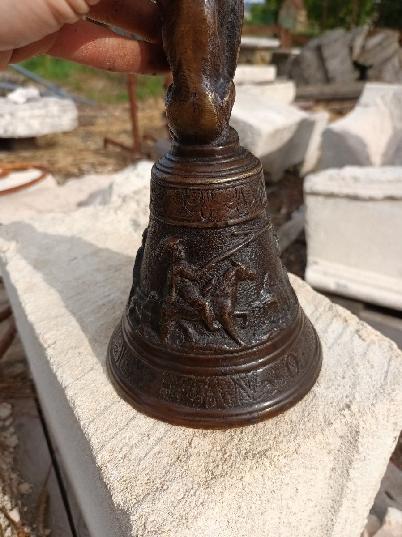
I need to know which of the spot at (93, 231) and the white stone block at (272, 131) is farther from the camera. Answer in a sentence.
In this photo, of the spot at (93, 231) and the white stone block at (272, 131), the more distant one is the white stone block at (272, 131).
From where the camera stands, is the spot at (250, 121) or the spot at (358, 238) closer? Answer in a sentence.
Of the spot at (358, 238) and the spot at (250, 121), the one nearer the lens is the spot at (358, 238).
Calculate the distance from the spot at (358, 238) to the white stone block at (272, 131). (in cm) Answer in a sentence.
The straight-line distance between the spot at (358, 238) and the white stone block at (272, 131) is 46.4cm.
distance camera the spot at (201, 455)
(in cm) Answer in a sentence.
In camera coordinates, the spot at (201, 455) has a depth of 58.0cm.
